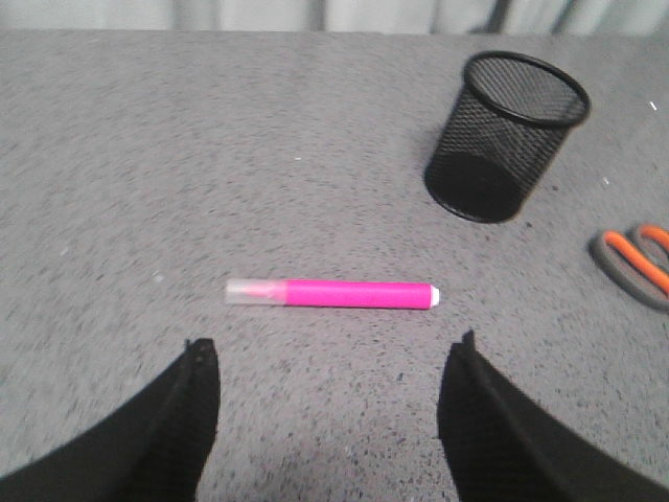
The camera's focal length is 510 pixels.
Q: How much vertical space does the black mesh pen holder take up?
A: It stands 10cm high.
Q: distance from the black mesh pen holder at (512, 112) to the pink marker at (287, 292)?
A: 18cm or so.
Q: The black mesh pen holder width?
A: Around 7cm across.
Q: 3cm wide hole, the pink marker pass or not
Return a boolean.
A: true
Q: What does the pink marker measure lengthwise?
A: It's 13cm long.
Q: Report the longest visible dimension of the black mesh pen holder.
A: 12cm end to end.
